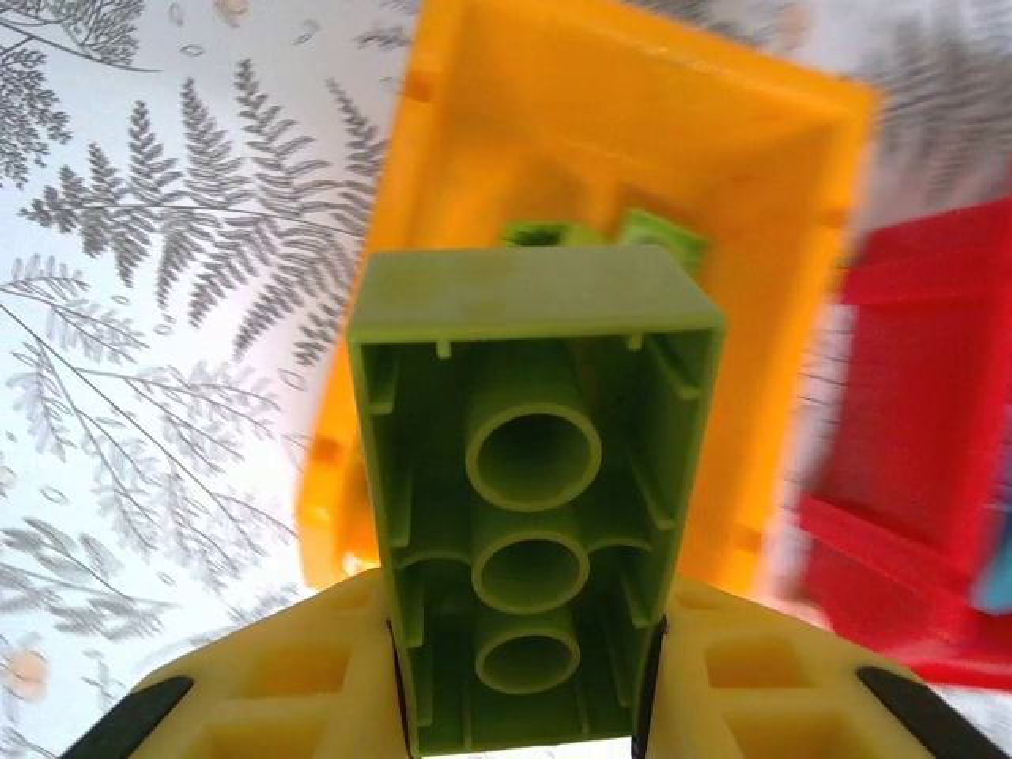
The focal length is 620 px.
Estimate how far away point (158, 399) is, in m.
0.213
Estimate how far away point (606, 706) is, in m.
0.085
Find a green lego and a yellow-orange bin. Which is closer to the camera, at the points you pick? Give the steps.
Green lego: at (535, 383), depth ≈ 6.4 cm
Yellow-orange bin: at (581, 111), depth ≈ 18.9 cm
Comparison: 6.4 < 18.9
Closer: green lego
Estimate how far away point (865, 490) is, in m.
0.219
